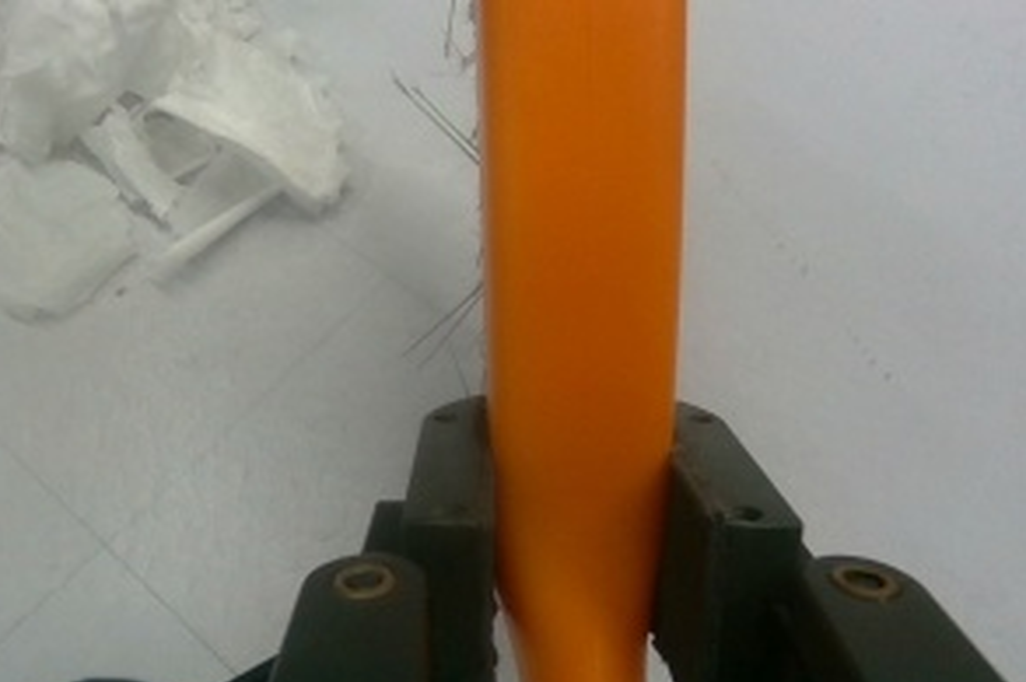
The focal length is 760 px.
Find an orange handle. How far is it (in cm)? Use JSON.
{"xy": [579, 57], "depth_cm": 7.8}
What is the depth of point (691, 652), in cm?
8.0
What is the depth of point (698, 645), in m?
0.08
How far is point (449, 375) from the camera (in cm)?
18.3
